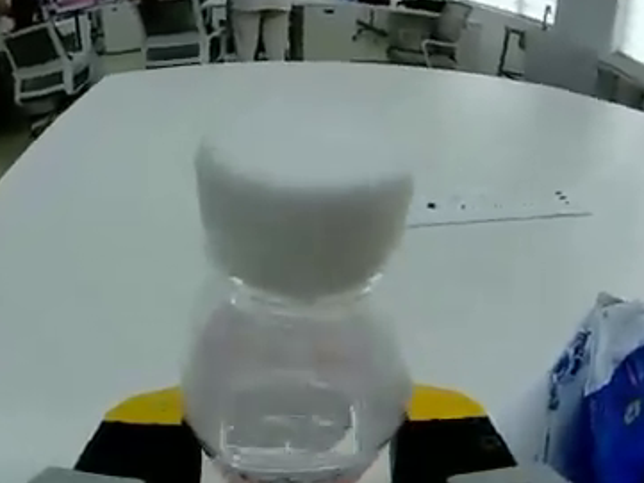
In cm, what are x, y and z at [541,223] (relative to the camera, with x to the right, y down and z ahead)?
(23.5, -1.6, 35.3)

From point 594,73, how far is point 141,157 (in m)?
1.81

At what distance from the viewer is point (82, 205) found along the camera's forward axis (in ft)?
1.06

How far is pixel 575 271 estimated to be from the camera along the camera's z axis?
29.8 cm

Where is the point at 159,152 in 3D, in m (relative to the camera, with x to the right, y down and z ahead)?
(-0.194, -0.106, 0.413)

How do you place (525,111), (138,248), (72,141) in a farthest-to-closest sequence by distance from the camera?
(525,111) → (72,141) → (138,248)

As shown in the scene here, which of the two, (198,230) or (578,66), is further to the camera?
(578,66)

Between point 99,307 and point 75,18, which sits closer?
point 99,307

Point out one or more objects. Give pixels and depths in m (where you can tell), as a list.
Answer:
- clear plastic bottle [297, 332]
- blue-and-white packet [616, 394]
- white tabletop [462, 155]: 0.457 m

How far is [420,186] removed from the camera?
387 millimetres

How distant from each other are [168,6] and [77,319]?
7.502ft

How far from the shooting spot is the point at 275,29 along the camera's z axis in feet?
7.52

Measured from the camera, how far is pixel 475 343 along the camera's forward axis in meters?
0.24

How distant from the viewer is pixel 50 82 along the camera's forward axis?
5.710 feet

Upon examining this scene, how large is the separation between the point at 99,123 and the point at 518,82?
990 mm

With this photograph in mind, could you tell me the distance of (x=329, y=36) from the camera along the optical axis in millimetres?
2681

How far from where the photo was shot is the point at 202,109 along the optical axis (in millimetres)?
525

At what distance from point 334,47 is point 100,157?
2.80 metres
